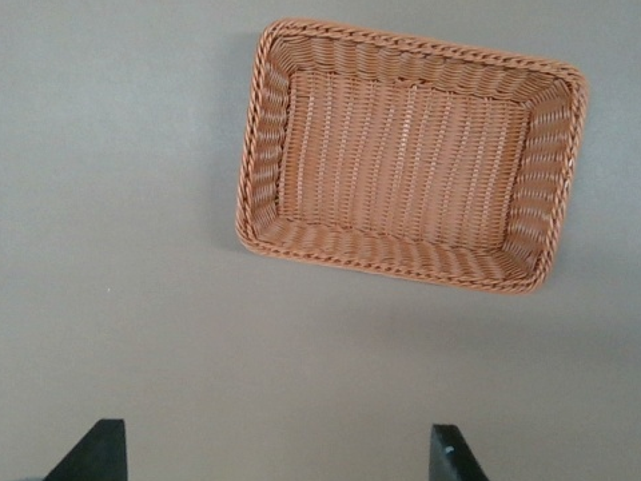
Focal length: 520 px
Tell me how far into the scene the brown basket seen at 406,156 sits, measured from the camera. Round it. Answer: The camera is 23 in from the brown basket seen at 406,156.
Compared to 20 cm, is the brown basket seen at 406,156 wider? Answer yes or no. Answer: yes
